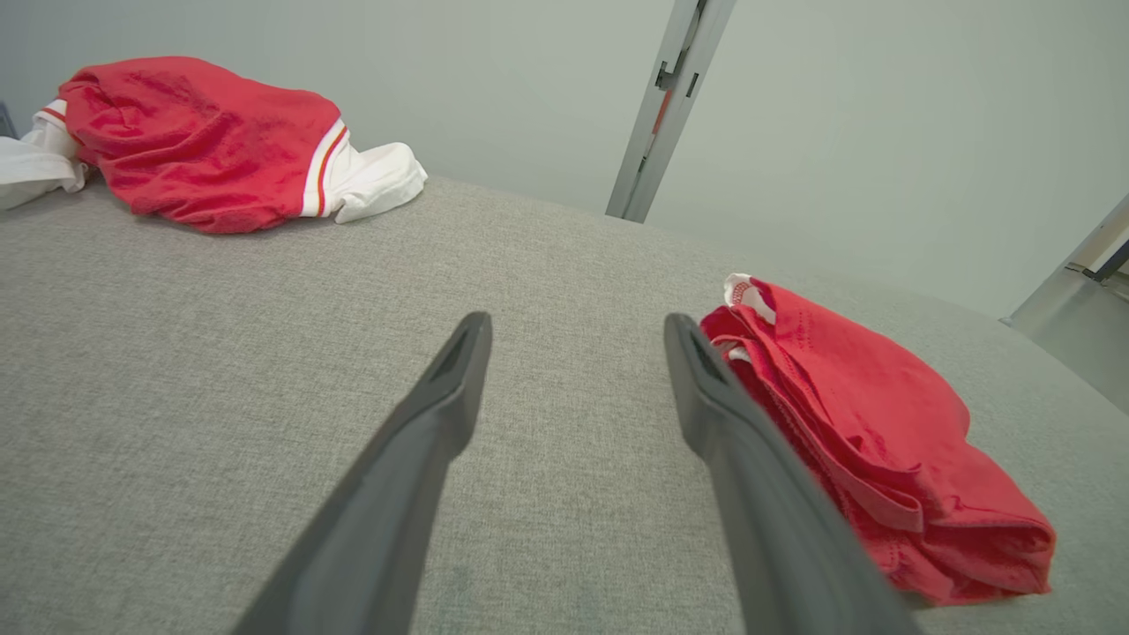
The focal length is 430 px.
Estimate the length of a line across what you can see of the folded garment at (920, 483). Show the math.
Physical size ≈ 18.6 cm
Endpoints: (771, 284), (1004, 596)
Apparent size = √((1004 − 771)² + (596 − 284)²) = 389 px
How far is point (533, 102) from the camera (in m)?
0.651
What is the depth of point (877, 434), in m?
0.188
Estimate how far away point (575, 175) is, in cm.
72.1
